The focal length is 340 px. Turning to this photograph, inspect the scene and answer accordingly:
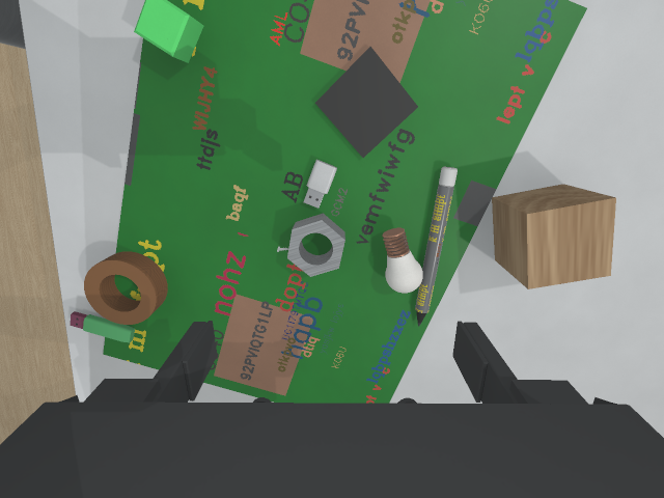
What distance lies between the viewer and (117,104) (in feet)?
0.78

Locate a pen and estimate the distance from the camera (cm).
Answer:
[435, 240], 25.3 cm

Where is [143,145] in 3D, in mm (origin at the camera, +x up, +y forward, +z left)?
(74, 246, 135)

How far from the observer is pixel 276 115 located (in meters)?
0.24

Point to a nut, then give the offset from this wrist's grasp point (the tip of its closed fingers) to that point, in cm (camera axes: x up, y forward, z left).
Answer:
[311, 259], offset (2.8, 12.0, 1.6)

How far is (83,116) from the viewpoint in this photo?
24.2 cm

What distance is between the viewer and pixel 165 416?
0.07 meters

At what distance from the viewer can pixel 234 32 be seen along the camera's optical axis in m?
0.22

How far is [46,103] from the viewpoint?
239 millimetres

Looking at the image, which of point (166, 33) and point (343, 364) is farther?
point (343, 364)

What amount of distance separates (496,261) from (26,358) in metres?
1.67

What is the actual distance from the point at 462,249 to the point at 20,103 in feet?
4.24

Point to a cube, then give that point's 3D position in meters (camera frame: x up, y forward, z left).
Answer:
[554, 234], at (0.009, 0.210, -0.136)

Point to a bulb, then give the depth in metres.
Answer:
[400, 263], 0.246 metres

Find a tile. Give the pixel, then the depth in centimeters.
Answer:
[366,103], 22.8 centimeters

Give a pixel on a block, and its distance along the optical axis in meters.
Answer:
(168, 28), 0.199 meters

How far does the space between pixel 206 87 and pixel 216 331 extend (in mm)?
192

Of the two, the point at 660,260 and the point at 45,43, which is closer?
the point at 45,43

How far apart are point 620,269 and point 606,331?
57mm

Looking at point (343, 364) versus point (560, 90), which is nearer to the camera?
point (560, 90)

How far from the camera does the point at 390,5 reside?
0.700ft

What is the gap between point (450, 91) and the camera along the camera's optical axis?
0.751ft

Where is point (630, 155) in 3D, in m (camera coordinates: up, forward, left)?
(0.066, 0.241, -0.210)
